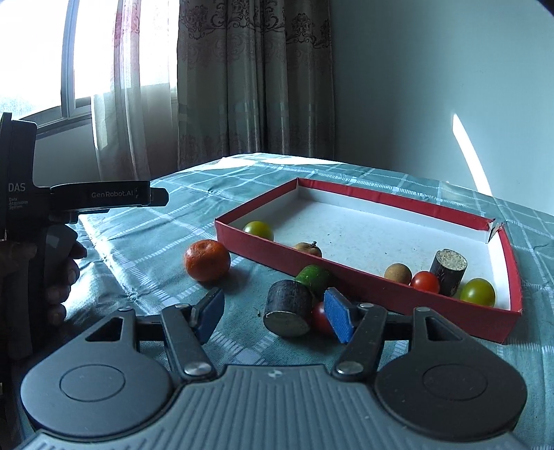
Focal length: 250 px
Please verify whether the lens is less than 20 centimeters from point <364, 264>.
A. Yes B. No
B.
Estimate the distance between the camera and point <436, 108>.
A. 130.4 centimeters B. 57.5 centimeters C. 196.3 centimeters D. 86.6 centimeters
D.
From point <436, 108>, how far is point <265, 357>?
A. 116.9 centimeters B. 490.0 centimeters C. 1003.4 centimeters D. 239.3 centimeters
A.
Between point <86, 226> and point <364, 264>, what's the distance?
A. 29.5 centimeters B. 43.0 centimeters
B.
how far apart point <447, 239> and point <257, 299>
A. 25.6 centimeters B. 67.3 centimeters C. 41.5 centimeters D. 15.8 centimeters
A.
I want to know how far point <447, 239> is from the camera.
A. 28.7 centimeters B. 44.9 centimeters
A.
Is point <204, 243> less than 40 centimeters away from where the picture was taken?
A. No B. Yes
B.
Out of point <265, 357> and point <86, 226>, which one is the farther away?
A. point <86, 226> B. point <265, 357>
A.
